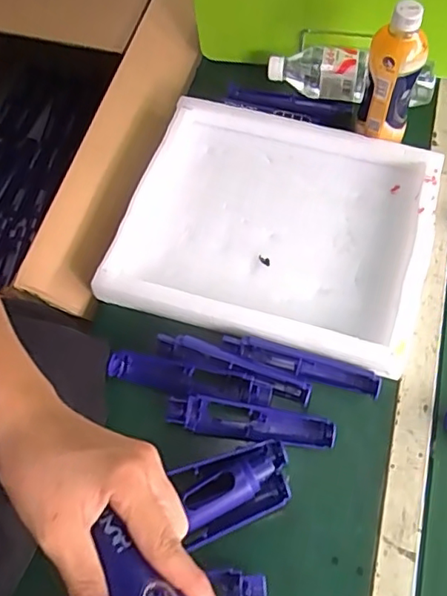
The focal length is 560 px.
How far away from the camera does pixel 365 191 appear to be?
2.228 feet

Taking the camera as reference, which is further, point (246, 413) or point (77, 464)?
point (246, 413)

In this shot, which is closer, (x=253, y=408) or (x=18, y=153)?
(x=253, y=408)

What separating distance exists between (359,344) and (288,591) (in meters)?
0.239

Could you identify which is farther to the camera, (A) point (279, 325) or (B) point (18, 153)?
(B) point (18, 153)

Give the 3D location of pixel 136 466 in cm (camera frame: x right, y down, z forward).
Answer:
(-4.7, 9.2, 33.2)

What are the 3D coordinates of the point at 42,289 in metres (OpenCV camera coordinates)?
(-0.202, -0.012, 0.660)

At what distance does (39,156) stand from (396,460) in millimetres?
817

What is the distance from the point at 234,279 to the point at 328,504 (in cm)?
25.4

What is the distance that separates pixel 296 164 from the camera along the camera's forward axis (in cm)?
70.8

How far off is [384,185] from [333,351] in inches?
9.14

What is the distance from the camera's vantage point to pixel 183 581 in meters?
0.320

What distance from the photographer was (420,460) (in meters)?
0.583

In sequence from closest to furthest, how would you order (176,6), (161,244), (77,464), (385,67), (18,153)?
(77,464) → (385,67) → (161,244) → (176,6) → (18,153)

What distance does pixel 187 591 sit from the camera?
31.9 cm

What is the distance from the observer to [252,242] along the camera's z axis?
2.208 ft

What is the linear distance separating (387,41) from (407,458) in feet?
1.457

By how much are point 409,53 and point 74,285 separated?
458 millimetres

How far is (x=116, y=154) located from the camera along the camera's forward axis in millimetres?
753

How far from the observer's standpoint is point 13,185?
3.421 feet

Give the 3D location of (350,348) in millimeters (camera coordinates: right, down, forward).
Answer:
(133, 51, 589)

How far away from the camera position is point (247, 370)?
1.979ft

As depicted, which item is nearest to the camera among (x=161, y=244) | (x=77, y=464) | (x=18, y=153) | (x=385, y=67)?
(x=77, y=464)
